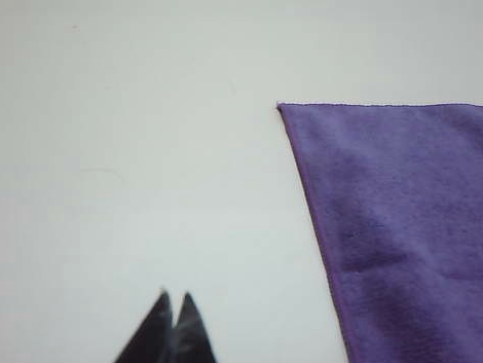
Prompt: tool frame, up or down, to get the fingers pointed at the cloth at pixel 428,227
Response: down

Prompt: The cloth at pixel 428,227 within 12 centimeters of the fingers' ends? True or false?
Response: false

